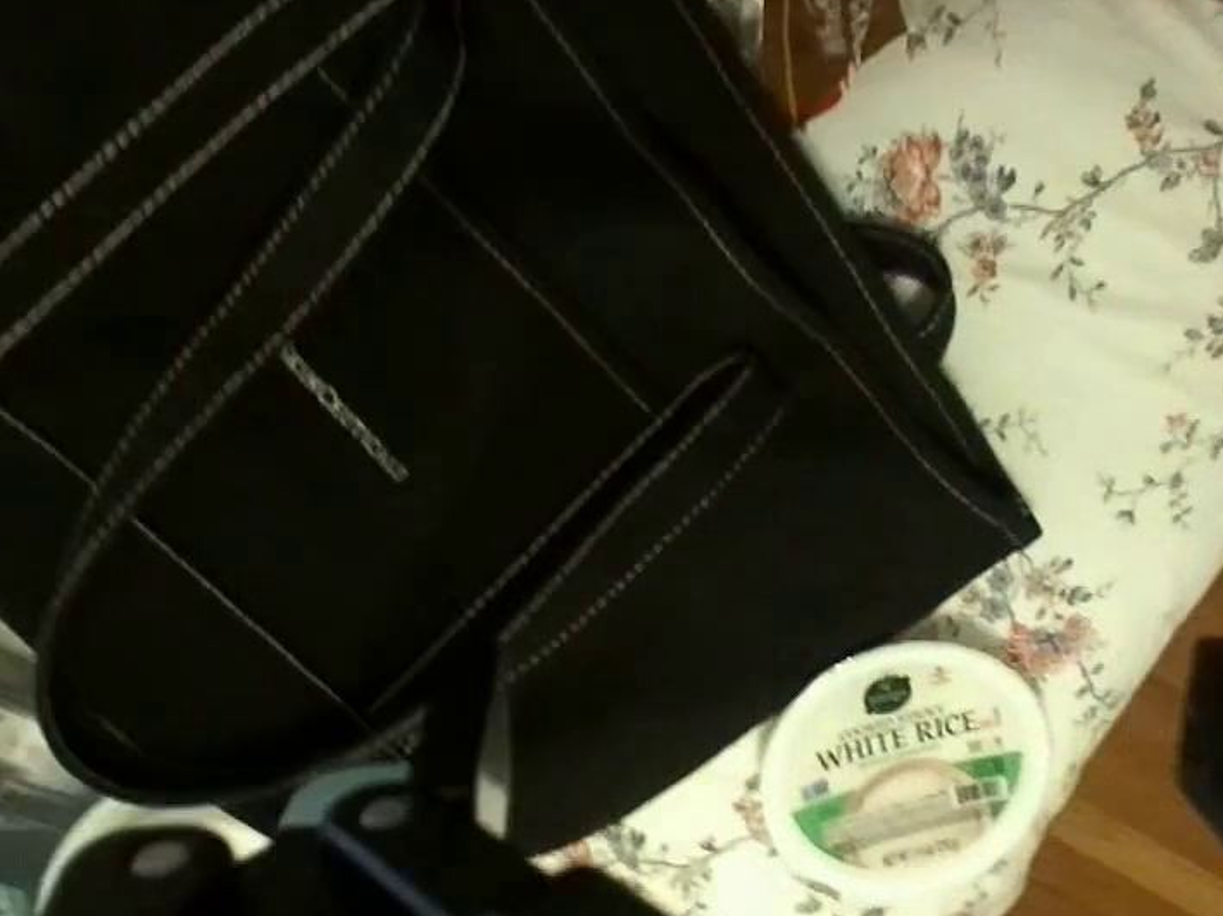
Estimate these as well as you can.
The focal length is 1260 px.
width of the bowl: 135mm.
